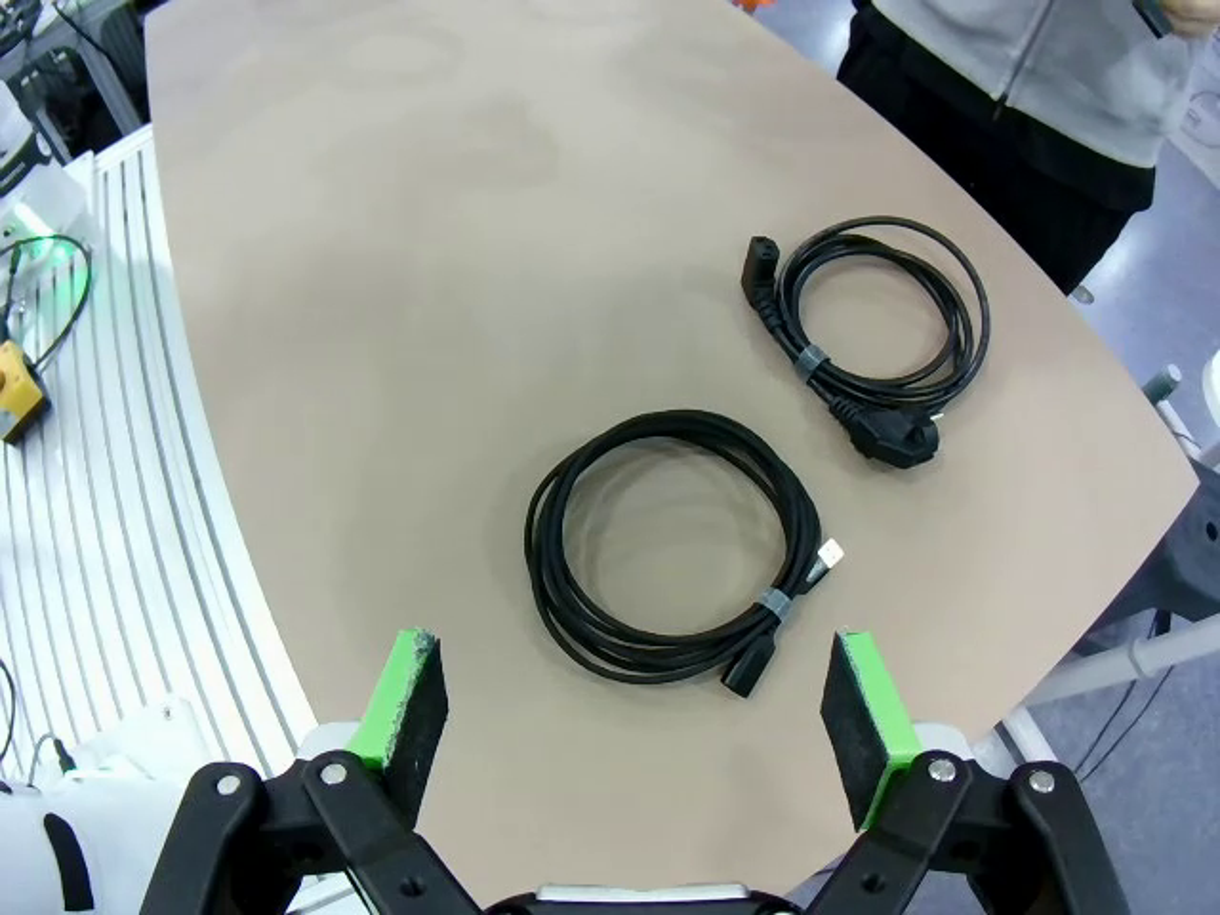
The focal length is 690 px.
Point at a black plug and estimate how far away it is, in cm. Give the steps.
Location: (900, 439)
Opposite edges: (877, 460), (886, 409)
Size in the image = √((886 − 877)² + (460 − 409)²) = 52 px
True size ≈ 3.0 cm
Depth = focal length × true size / size in the image = 690 × 3.0 / 52 = 39.8 cm
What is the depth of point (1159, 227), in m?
1.765
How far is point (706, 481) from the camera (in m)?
0.388
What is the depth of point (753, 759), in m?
0.326
